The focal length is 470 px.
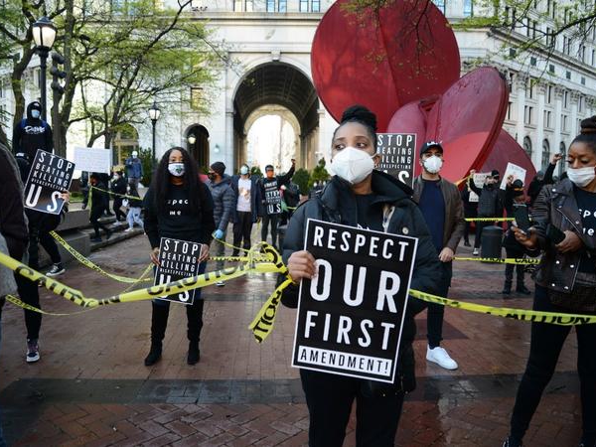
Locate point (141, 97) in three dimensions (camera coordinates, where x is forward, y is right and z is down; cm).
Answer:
(2770, -914, -734)

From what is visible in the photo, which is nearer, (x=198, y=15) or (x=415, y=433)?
(x=415, y=433)

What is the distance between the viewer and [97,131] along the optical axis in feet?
100.0

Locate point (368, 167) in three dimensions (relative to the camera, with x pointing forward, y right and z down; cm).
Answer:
(225, 33, -27)

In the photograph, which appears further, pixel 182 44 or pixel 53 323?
pixel 182 44

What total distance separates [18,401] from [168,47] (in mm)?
18256

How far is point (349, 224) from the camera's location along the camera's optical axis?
2.26 m

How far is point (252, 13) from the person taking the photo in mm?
38892

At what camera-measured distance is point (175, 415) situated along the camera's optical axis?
371 centimetres

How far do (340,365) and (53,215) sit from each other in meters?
4.99

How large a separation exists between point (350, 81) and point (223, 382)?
8.19 metres

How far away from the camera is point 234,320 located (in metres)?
6.45

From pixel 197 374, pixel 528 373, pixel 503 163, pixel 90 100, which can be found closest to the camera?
pixel 528 373

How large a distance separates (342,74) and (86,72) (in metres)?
13.2

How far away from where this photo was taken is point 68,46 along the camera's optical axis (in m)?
16.3

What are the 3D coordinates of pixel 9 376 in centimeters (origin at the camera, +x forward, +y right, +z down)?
(441, -268, 142)

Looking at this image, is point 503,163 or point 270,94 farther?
point 270,94

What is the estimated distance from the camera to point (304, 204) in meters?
2.38

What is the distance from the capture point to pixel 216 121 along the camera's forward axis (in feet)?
128

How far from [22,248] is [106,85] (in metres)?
34.7

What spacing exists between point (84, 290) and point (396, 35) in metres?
7.96

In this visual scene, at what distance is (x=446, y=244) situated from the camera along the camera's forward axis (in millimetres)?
4744

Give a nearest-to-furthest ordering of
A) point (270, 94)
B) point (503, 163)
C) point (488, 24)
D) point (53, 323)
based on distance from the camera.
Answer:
point (53, 323), point (488, 24), point (503, 163), point (270, 94)
